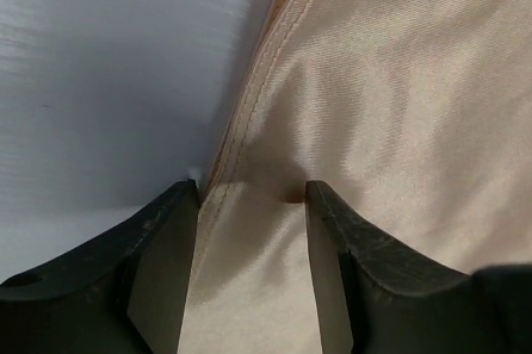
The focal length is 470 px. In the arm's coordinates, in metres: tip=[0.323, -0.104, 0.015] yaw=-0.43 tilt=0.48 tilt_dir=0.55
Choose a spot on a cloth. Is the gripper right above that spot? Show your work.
Cloth: at (449, 70)
Going straight down, the gripper lands at: (249, 186)
Error right in the image ≈ 0.068 m
Error up in the image ≈ 0.032 m
Image right, in the arm's axes = (cos(yaw), sin(yaw)) = (cos(-0.43), sin(-0.43)) = (0.909, -0.417)
Image up, in the arm's axes = (-sin(yaw), cos(yaw)) = (0.417, 0.909)
Move = error right × image right + error up × image up = 0.068 × (0.909, -0.417) + 0.032 × (0.417, 0.909) = (0.075, 0.001) m
Target = tip + move = (0.323, -0.104) + (0.075, 0.001) = (0.398, -0.103) m
Length of the move = √(0.075² + 0.001²) = 0.075 m
Lined up (within 0.02 m)? 0.075 ≥ 0.02, so no
